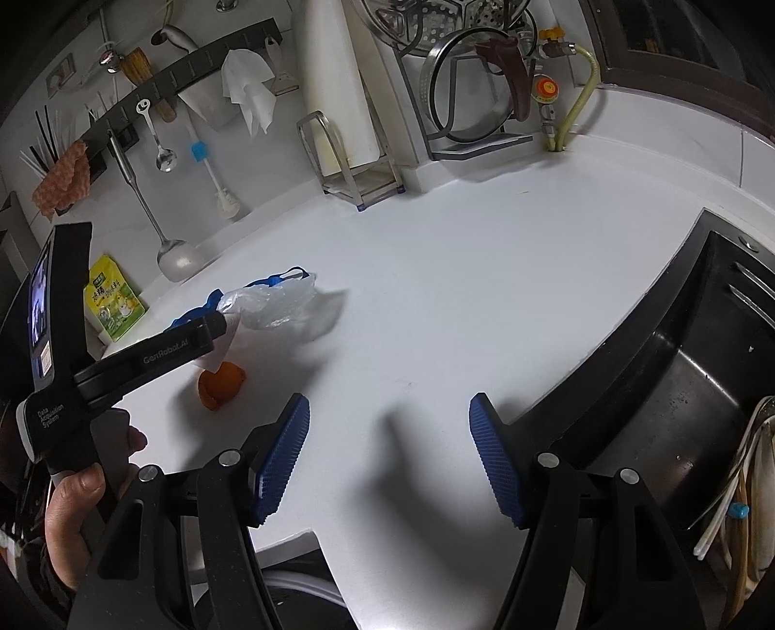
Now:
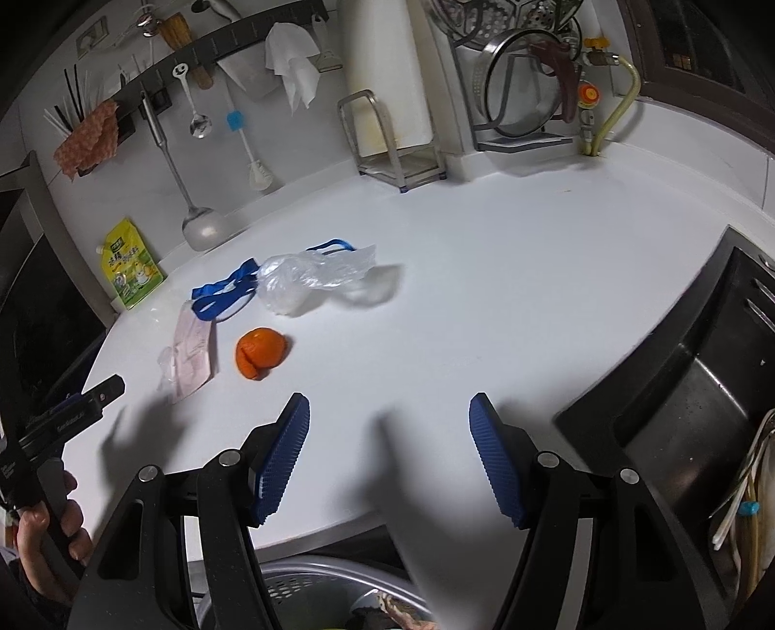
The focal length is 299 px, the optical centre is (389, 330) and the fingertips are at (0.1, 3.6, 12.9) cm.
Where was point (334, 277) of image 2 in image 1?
[279, 312]
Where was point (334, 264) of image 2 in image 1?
[278, 299]
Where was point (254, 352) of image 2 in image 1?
[214, 385]
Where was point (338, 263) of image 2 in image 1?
[281, 298]
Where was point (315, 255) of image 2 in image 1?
[262, 289]
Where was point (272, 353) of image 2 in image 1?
[231, 386]
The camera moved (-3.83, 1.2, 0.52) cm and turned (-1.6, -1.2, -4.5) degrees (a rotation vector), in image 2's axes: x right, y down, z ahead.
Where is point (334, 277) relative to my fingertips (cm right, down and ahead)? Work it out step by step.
In image 1: (279, 312)
Lens distortion: too large to triangulate
Depth by eye ≈ 20.8 cm
Right of the camera = (x − centre x) × depth ÷ focal length = (334 − 389) × 20.8 ÷ 299 = -3.8 cm
Down from the camera = (y − centre y) × depth ÷ focal length = (277 − 330) × 20.8 ÷ 299 = -3.7 cm
Offset = (right, down, depth) − fingertips = (-3.8, -3.7, 20.8) − (0.1, 3.6, 12.9) = (-3.9, -7.3, 7.9) cm
Is that point where the fingertips would close? no
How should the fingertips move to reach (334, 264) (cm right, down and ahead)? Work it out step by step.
In image 1: (278, 299)
Lens distortion: too large to triangulate
Depth by eye ≈ 21.5 cm
Right of the camera ≈ -4.0 cm
Down from the camera ≈ -4.9 cm
Offset = (right, down, depth) − fingertips = (-4.0, -4.9, 21.5) − (0.1, 3.6, 12.9) = (-4.1, -8.5, 8.6) cm
Is that point where the fingertips would close? no
